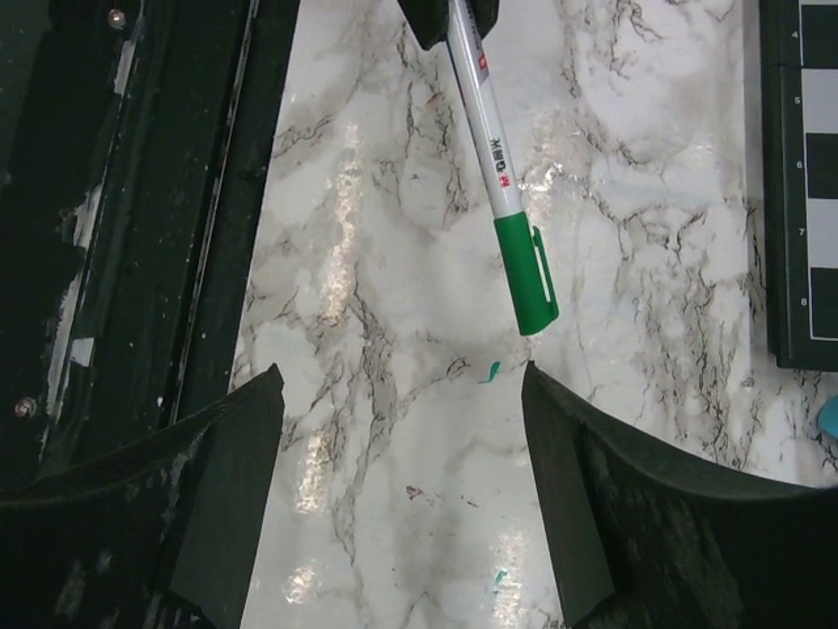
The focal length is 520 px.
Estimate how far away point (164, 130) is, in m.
0.308
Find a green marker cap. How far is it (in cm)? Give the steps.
Position in the image: (537, 308)
Edges: (514, 215), (541, 331)
Apparent size = √((541 - 514)² + (331 - 215)²) = 119 px
Actual size ≈ 4.0 cm
Distance from the camera = focal length × actual size / apparent size = 520 × 4.0 / 119 = 17.5 cm
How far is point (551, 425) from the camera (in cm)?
12.2
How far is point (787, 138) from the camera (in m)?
0.262
